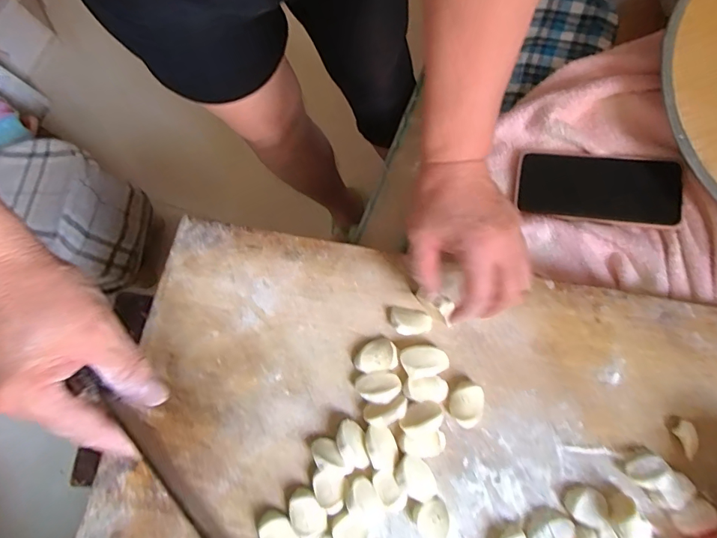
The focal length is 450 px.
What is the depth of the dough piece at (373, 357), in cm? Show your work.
Edges: (353, 358), (398, 358)
True size ≈ 3.9 cm
Size in the image = 398 - 353 = 45 px
Distance = focal length · true size / size in the image = 450 · 3.9 / 45 = 39.0 cm
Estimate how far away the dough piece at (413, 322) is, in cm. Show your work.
Edges: (388, 318), (432, 325)
True size ≈ 3.9 cm
Size in the image = √((432 - 388)² + (325 - 318)²) = 45 px
Distance = focal length · true size / size in the image = 450 · 3.9 / 45 = 39.0 cm
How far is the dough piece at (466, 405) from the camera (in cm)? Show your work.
Edges: (466, 381), (466, 428)
True size ≈ 4.0 cm
Size in the image = 428 - 381 = 47 px
Distance = focal length · true size / size in the image = 450 · 4.0 / 47 = 38.3 cm
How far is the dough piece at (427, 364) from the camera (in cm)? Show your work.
Edges: (400, 361), (449, 361)
True size ≈ 4.2 cm
Size in the image = 449 - 400 = 49 px
Distance = focal length · true size / size in the image = 450 · 4.2 / 49 = 38.6 cm
